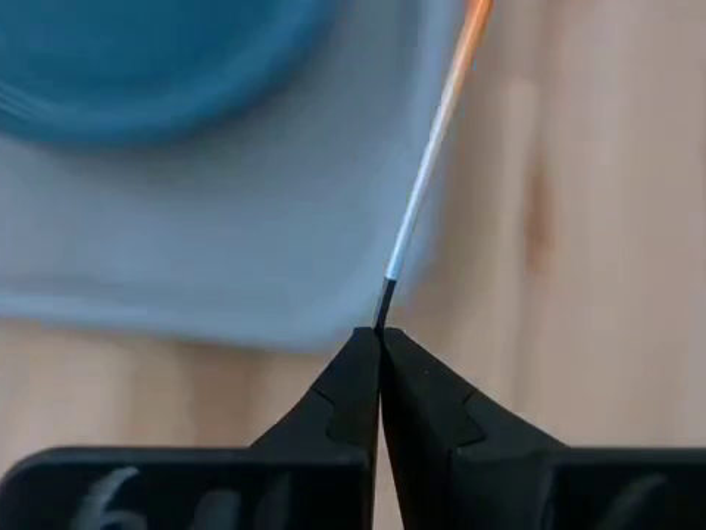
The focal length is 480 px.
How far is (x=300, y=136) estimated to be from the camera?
240 mm

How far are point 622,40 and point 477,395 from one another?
26.1 cm

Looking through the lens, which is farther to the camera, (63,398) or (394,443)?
(63,398)

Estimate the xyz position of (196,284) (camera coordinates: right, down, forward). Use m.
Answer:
(-0.075, 0.010, 0.226)

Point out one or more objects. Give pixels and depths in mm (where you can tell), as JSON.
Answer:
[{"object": "tray", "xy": [159, 252], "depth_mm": 231}, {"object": "plate", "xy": [99, 59], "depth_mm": 233}, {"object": "spoon", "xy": [431, 147]}]

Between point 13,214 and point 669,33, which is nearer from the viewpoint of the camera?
point 13,214

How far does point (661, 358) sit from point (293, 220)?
199 mm

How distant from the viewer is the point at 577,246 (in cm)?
24.7

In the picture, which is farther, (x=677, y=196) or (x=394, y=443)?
(x=677, y=196)

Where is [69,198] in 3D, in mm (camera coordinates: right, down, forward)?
(-142, -34, 233)

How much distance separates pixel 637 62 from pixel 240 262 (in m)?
0.233

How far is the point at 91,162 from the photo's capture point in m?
0.235

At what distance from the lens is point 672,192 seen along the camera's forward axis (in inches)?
9.91

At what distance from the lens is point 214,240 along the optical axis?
23.3cm

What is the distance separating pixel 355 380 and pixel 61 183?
224 mm

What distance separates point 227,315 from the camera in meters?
0.223

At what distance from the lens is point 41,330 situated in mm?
229

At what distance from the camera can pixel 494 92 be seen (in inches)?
9.86
